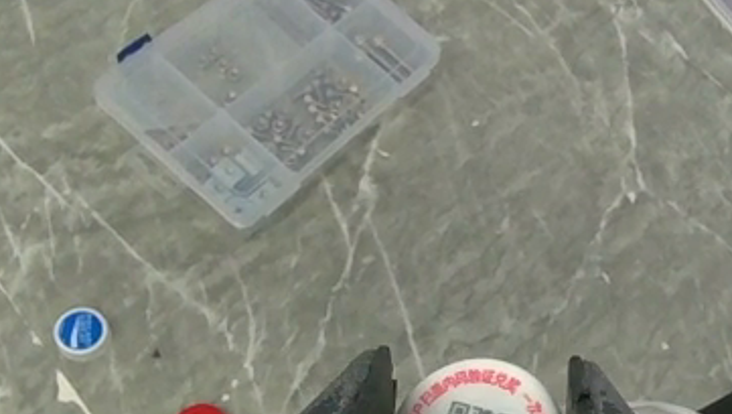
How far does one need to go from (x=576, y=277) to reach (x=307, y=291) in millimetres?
196

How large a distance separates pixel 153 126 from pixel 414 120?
0.186 metres

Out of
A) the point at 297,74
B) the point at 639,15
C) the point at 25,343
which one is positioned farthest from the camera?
the point at 639,15

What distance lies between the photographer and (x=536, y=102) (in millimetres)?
693

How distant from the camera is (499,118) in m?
0.681

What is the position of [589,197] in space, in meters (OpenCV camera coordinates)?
(0.173, -0.007, 0.662)

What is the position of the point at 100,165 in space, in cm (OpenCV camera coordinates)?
(-17.2, -2.6, 62.3)

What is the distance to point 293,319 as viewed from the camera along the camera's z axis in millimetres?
593

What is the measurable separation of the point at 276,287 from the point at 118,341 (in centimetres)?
10.2

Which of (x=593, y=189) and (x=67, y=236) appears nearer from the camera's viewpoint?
(x=67, y=236)

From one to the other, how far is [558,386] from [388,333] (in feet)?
0.409

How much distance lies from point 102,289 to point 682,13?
1.722ft

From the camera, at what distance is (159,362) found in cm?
57.1

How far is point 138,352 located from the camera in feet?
1.878

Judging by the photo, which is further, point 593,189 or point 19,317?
point 593,189

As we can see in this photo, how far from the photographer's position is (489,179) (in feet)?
2.157

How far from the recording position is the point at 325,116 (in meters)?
0.649

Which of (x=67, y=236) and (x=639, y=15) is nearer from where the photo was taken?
(x=67, y=236)

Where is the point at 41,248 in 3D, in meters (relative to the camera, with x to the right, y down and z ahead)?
(-0.200, 0.028, 0.594)

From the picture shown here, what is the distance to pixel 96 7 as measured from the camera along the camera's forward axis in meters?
0.675

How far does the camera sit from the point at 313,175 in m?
0.637

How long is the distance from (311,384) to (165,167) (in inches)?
7.05

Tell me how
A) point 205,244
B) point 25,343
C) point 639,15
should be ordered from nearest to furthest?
point 25,343 → point 205,244 → point 639,15
